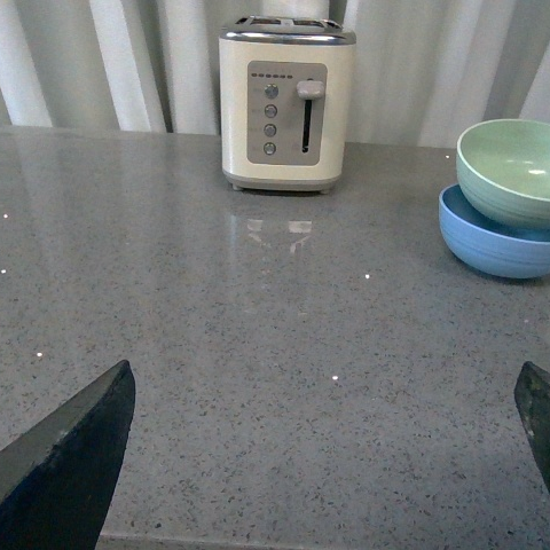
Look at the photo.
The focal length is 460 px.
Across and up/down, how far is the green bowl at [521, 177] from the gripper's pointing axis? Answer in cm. right: 23.8, down: 6.8
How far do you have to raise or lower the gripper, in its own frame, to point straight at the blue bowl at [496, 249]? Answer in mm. down: 97
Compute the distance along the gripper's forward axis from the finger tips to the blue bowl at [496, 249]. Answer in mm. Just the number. 265
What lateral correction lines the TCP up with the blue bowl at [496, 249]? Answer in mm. right: 174
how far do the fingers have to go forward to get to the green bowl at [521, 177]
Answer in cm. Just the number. 37.3
